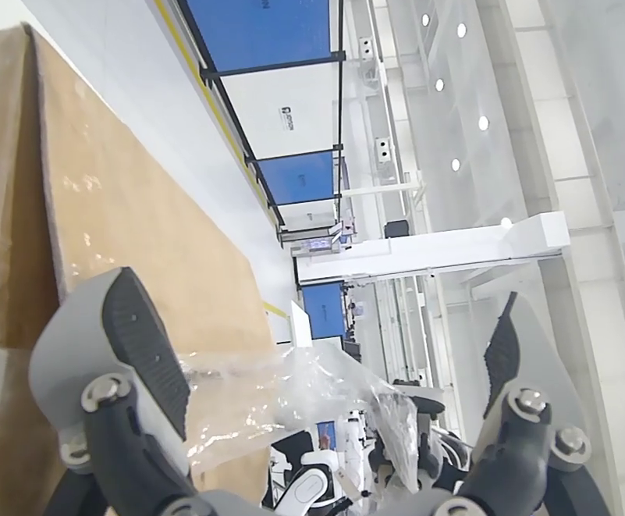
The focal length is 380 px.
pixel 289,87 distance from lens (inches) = 128.2
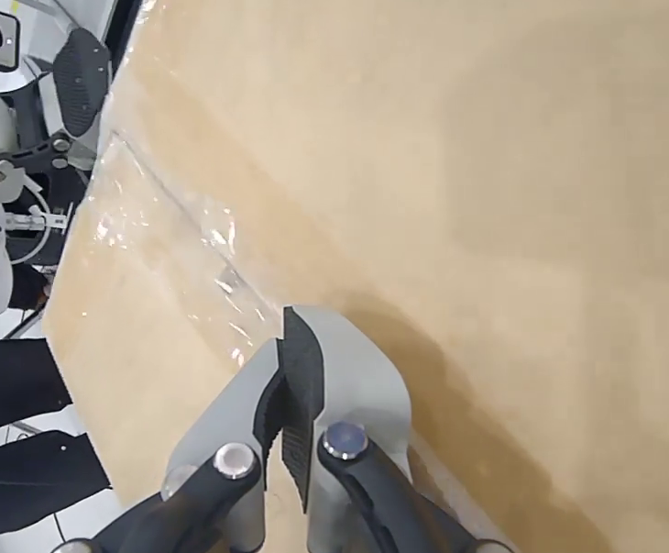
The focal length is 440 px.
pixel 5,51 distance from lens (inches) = 11.0
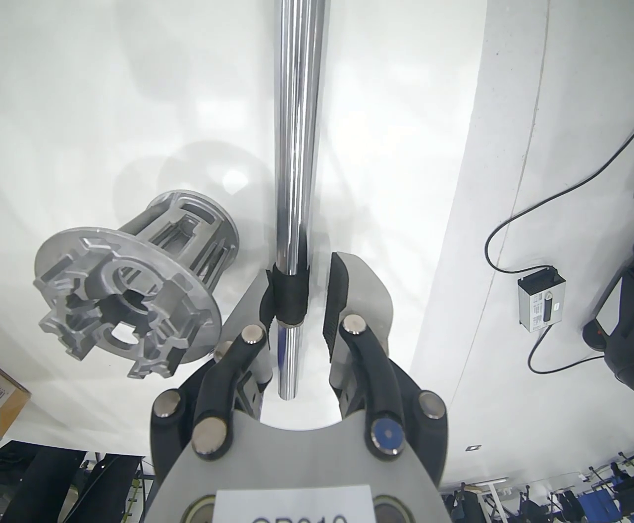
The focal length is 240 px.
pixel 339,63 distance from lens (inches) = 3.1
